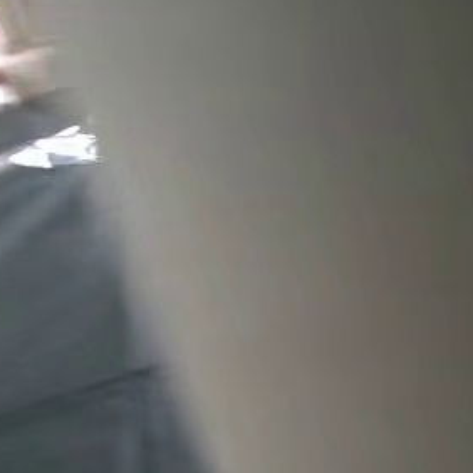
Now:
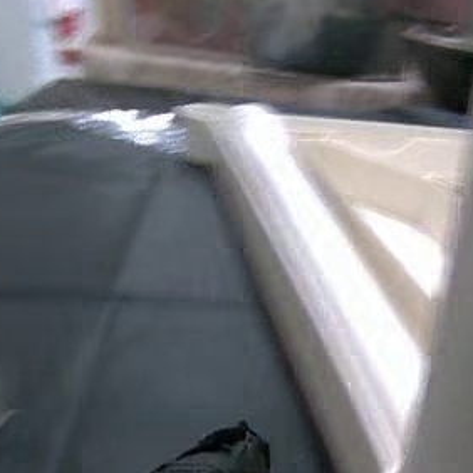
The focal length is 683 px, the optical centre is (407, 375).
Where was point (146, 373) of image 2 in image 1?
[197, 472]
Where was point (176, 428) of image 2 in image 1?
out of view
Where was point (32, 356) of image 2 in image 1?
out of view
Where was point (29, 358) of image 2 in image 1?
out of view
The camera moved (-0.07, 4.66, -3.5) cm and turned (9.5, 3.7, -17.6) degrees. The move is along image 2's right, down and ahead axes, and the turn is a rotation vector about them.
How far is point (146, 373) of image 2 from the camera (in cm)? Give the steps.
Match in image 1: (197, 472)
Lens distortion: small
Without the rotation = (197, 472) rotated by (-9.5, -3.7, 17.6) degrees = (102, 513)
Shift in y = 513 - 373 = 140 px
Pixels from centre = 513 - 375 = 138 px
Depth = (focal length * move down - pixels from centre * move ahead) / shift = (683 * 4.66 - 138 * (-3.5)) / 140 = (3182.78 - (-483)) / 140 = 3665.78 / 140 = 26.2 cm
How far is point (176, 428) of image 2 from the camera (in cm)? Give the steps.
Match in image 1: out of view, so can't triangulate
Depth ≈ 23.3 cm
